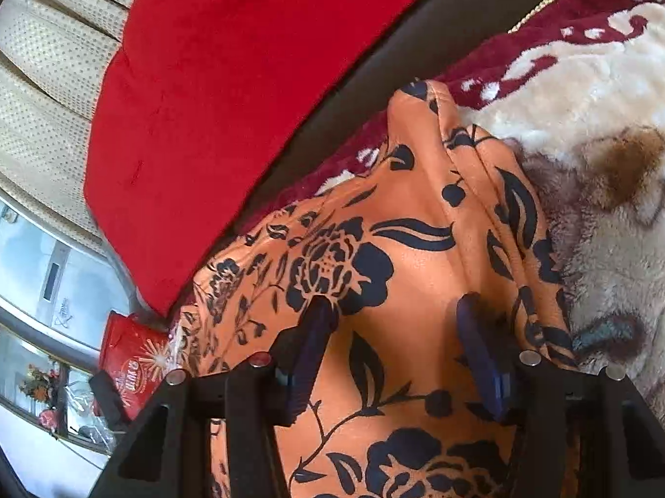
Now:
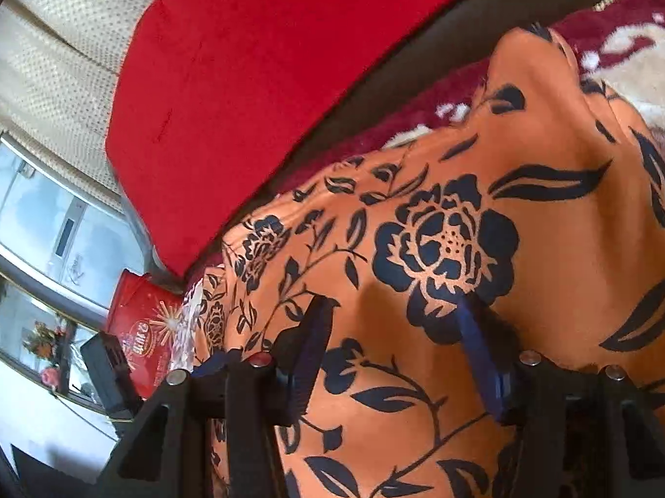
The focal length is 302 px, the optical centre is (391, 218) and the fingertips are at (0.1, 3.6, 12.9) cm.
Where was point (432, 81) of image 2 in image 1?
[358, 126]
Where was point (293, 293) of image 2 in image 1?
[242, 323]
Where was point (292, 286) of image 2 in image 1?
[242, 317]
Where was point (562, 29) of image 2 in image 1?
[470, 63]
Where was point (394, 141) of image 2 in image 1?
[325, 186]
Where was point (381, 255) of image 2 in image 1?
[291, 284]
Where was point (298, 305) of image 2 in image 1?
[245, 332]
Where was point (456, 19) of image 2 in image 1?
[382, 57]
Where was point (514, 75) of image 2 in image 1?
[399, 133]
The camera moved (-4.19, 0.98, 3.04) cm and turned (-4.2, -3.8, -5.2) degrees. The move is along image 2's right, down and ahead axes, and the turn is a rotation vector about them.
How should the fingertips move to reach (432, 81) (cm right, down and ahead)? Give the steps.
Match in image 1: (358, 126)
Lens distortion: too large to triangulate
Depth ~ 27.9 cm
Right of the camera ~ 4.1 cm
Down from the camera ~ -13.7 cm
From the fingertips = (right, down, depth) - fingertips = (4.1, -13.7, 27.9) - (0.1, 3.6, 12.9) = (4.0, -17.3, 15.0) cm
Would the fingertips close on that exact spot? no
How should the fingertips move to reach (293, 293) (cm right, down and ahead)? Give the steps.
Match in image 1: (242, 323)
Lens distortion: too large to triangulate
Depth ~ 17.8 cm
Right of the camera ~ -6.2 cm
Down from the camera ~ 4.7 cm
From the fingertips = (right, down, depth) - fingertips = (-6.2, 4.7, 17.8) - (0.1, 3.6, 12.9) = (-6.3, 1.1, 4.9) cm
Would the fingertips close on that exact spot? no
